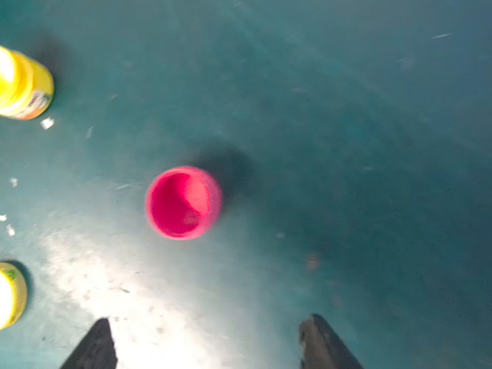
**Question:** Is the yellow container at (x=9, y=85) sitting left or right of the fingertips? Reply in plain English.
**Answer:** To line up with the yellow container at (x=9, y=85), the gripper must shift left.

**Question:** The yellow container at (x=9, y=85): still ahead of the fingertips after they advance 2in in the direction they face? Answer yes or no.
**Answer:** yes

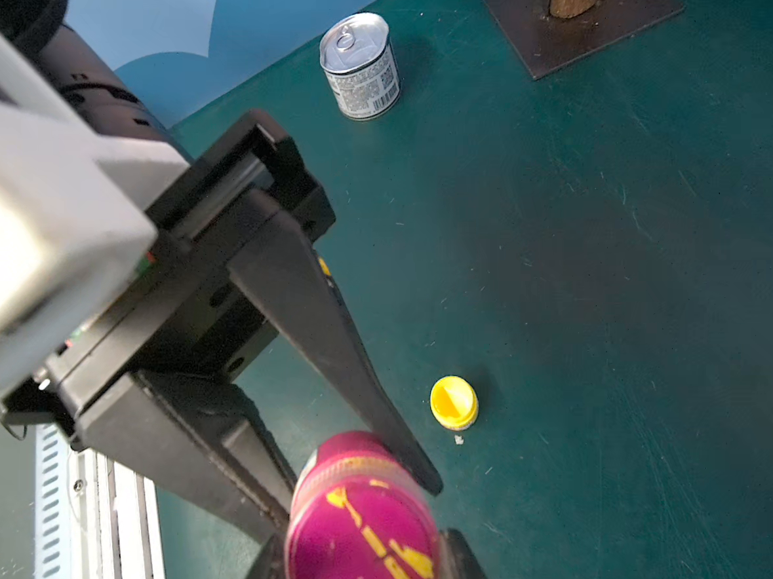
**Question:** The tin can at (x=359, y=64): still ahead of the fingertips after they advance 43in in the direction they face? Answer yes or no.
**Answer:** no

